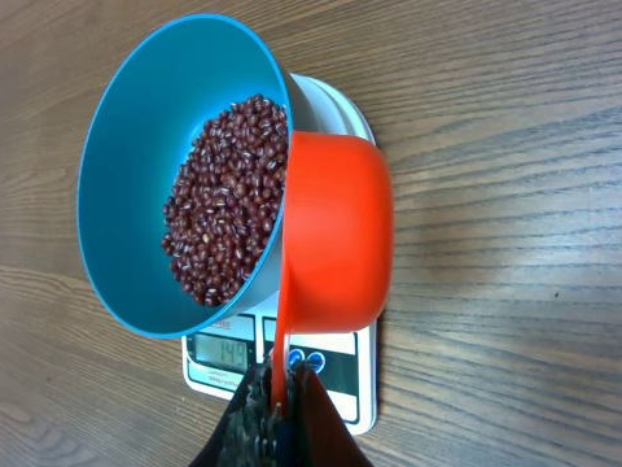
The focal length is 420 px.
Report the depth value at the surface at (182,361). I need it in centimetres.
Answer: About 33.9 centimetres
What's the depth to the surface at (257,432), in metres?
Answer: About 0.063 metres
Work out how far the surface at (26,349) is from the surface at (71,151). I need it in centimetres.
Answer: About 24.0 centimetres
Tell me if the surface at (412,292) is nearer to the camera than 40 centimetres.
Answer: Yes
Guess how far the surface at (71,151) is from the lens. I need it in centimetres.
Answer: About 47.2 centimetres
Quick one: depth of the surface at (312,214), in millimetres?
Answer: About 107 millimetres
